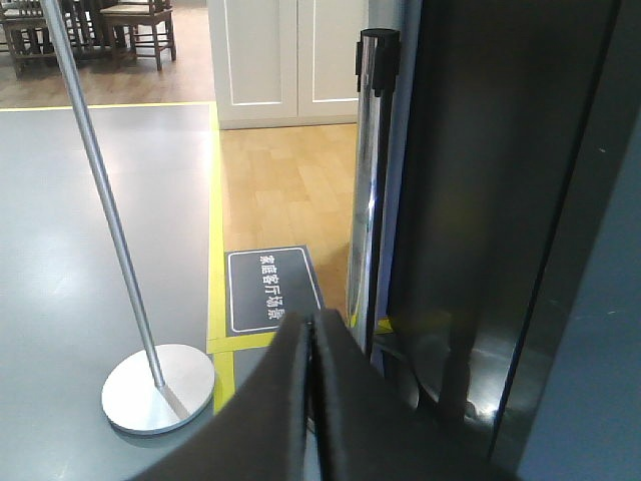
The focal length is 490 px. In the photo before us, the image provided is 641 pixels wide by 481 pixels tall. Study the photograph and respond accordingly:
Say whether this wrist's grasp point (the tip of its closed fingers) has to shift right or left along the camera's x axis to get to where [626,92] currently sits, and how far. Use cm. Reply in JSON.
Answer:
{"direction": "right", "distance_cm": 33.6}

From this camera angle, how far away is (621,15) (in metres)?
0.520

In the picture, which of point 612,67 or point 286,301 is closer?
point 612,67

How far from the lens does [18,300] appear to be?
63.21 inches

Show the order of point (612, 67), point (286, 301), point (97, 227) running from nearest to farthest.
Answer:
point (612, 67) → point (286, 301) → point (97, 227)

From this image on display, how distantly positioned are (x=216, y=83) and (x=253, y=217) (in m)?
1.166

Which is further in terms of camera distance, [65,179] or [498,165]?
[65,179]

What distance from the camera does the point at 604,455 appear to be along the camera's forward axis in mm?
742

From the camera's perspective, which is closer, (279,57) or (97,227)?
(97,227)

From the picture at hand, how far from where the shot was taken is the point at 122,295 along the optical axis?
1.616 m

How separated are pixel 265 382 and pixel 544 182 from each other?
67.6 cm

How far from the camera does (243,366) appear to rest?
134.1 centimetres

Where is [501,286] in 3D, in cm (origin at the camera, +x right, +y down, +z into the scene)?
(31.2, 10.9, 80.5)

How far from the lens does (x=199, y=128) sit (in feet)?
9.732

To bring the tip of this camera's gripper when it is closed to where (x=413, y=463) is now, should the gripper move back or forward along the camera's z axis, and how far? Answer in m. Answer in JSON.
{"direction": "back", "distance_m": 0.060}

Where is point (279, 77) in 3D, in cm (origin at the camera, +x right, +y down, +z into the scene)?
(-16.6, -82.8, 291.6)

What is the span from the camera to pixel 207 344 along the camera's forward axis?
4.645 ft

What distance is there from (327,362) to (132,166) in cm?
257.6

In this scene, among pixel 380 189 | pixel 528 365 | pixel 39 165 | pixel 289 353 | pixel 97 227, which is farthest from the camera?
pixel 39 165

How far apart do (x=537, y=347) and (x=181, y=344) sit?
3.255ft

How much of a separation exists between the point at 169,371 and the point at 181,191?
1.120 m

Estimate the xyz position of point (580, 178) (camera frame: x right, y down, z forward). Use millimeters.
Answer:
(330, -48, 605)

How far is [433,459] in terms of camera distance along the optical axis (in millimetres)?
61

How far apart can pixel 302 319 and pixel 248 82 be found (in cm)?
291.0

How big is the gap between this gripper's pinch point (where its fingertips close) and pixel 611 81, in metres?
0.567

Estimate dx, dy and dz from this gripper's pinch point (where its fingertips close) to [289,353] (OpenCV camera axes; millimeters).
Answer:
(-4, -5, -27)

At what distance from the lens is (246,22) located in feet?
9.017
